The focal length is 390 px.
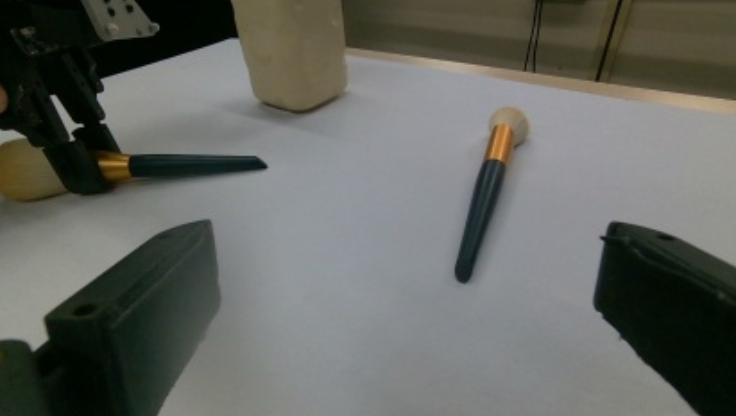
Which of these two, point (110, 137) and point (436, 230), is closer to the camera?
point (436, 230)

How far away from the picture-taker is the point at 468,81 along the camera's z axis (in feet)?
1.402

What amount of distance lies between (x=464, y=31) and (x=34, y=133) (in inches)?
57.90

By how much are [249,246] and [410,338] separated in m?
0.111

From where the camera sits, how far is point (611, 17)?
1.211 m

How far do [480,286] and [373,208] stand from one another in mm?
86

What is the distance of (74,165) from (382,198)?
0.697 ft

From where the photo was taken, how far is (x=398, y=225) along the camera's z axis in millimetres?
238

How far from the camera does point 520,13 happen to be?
132.3 cm

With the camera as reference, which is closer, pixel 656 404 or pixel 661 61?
pixel 656 404

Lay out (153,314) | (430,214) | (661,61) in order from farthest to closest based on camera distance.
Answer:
1. (661,61)
2. (430,214)
3. (153,314)

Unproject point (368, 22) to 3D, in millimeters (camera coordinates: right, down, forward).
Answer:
(0, -775, 1621)

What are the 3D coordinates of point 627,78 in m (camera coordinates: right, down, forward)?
(0.865, -0.432, 1.281)

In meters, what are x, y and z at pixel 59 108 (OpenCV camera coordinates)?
(-0.339, -0.109, 0.426)

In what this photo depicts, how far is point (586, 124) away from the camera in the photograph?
327 millimetres

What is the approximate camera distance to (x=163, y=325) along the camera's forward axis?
0.066 metres

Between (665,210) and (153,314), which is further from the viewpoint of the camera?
(665,210)

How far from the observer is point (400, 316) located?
18.3cm

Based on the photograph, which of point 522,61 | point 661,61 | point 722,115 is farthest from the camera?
point 522,61

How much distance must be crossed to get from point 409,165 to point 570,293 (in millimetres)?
144

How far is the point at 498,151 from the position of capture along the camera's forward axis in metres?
0.267

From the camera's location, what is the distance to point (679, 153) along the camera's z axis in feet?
0.923

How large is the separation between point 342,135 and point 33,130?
0.690 ft
